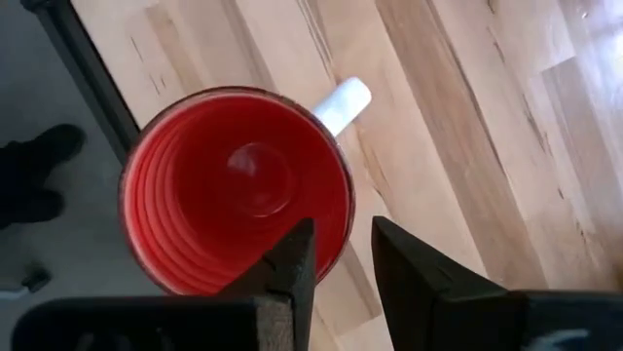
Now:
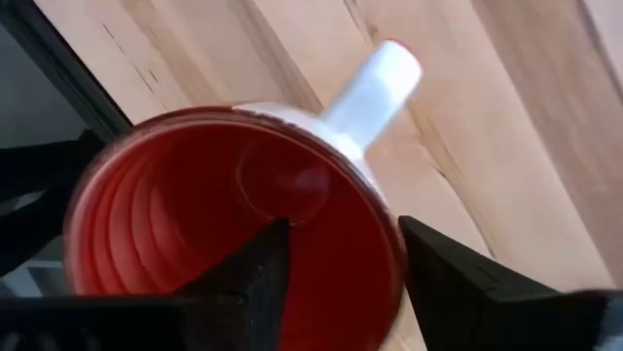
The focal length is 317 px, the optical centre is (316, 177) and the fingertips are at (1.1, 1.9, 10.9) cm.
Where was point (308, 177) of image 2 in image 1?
[282, 172]
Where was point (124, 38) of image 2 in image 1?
[146, 51]
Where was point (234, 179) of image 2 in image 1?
[225, 171]
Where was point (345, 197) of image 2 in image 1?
[316, 190]
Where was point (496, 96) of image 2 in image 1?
[418, 137]
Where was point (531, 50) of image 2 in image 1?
[440, 110]
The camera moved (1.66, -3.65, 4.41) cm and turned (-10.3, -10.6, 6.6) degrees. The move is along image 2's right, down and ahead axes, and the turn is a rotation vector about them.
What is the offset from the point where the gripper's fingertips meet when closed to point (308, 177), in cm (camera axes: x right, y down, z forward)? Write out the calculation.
Same point in image 1: (282, 172)
Lens distortion: small
With the camera's turn undone = (282, 172) rotated by (10.3, 10.6, -6.6) degrees = (337, 115)
Shift in y = 115 - 177 = -62 px
Pixels from centre = 115 - 177 = -62 px
Depth = (focal length × move down - pixels from centre × move ahead) / shift = (317 × (-3.65) - (-62) × 4.41) / (-62) = (-1157.05 - (-273.42)) / (-62) = -883.63 / (-62) = 14.3 cm
Right of the camera = (x - centre x) × depth / focal length = (308 - 316) × 14.3 / 317 = -0.4 cm
Down from the camera = (y - centre y) × depth / focal length = (177 - 177) × 14.3 / 317 = 0.0 cm
From the fingertips = (right, down, depth) - fingertips = (-0.4, 0.0, 14.3) - (1.1, 1.9, 10.9) = (-1.5, -1.9, 3.4) cm
If I closed now, would that point be between the fingertips? no
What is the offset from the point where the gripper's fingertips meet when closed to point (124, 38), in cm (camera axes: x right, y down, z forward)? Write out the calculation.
Same point in image 1: (146, 51)
Lens distortion: small
With the camera's turn undone = (146, 51) rotated by (10.3, 10.6, -6.6) degrees = (189, 11)
Shift in x = 189 - 124 = 65 px
Pixels from centre = 189 - 316 = -127 px
Depth = (focal length × move right - pixels from centre × move ahead) / shift = (317 × 1.66 - (-127) × 4.41) / 65 = (526.22 - (-560.07)) / 65 = 1086.29 / 65 = 16.7 cm
Right of the camera = (x - centre x) × depth / focal length = (124 - 316) × 16.7 / 317 = -10.1 cm
Down from the camera = (y - centre y) × depth / focal length = (38 - 177) × 16.7 / 317 = -7.3 cm
From the fingertips = (right, down, depth) - fingertips = (-10.1, -7.3, 16.7) - (1.1, 1.9, 10.9) = (-11.2, -9.2, 5.8) cm
If I closed now, would that point be between the fingertips? no
